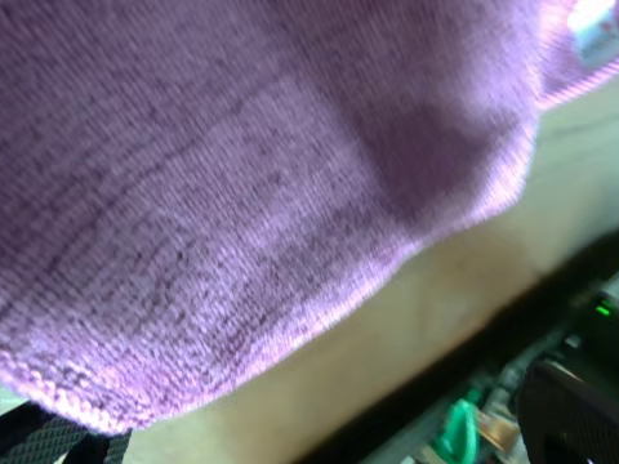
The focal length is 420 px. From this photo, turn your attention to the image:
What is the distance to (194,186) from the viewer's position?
0.286 feet

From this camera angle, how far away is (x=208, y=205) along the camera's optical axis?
0.296 ft

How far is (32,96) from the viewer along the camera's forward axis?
6.6cm

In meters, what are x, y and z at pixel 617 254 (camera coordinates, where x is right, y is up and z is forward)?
(0.253, -0.019, 0.334)

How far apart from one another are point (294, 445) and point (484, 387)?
0.134m

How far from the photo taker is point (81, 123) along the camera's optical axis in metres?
0.071

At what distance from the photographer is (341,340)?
16.9 cm

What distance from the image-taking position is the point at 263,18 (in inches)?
3.14

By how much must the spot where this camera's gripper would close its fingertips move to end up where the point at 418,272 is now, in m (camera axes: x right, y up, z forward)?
(0.044, 0.017, 0.081)

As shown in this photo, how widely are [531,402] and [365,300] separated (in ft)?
0.264

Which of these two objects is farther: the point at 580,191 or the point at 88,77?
the point at 580,191

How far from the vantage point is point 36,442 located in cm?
6.7

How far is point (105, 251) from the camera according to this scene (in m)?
0.080

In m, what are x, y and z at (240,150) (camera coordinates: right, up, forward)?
(-0.015, 0.017, 0.090)

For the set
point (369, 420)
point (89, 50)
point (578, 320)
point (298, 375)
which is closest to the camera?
point (89, 50)

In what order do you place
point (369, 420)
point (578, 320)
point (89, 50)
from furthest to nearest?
point (578, 320)
point (369, 420)
point (89, 50)

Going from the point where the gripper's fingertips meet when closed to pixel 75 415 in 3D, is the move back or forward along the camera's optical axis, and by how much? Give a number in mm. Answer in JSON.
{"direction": "back", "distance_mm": 19}

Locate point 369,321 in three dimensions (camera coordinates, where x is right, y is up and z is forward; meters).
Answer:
(0.025, -0.038, 0.175)

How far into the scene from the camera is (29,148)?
69 mm

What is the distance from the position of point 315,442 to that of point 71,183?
0.595 ft

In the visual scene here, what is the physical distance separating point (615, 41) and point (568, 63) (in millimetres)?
17

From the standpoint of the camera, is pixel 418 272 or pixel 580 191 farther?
pixel 580 191

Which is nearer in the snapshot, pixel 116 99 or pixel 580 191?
pixel 116 99

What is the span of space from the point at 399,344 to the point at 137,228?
0.510ft

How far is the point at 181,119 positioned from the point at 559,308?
0.301 metres

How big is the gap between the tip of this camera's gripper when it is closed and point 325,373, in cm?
8.5

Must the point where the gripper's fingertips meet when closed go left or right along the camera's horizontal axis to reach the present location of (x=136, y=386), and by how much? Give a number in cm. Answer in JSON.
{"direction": "left", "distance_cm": 3.7}
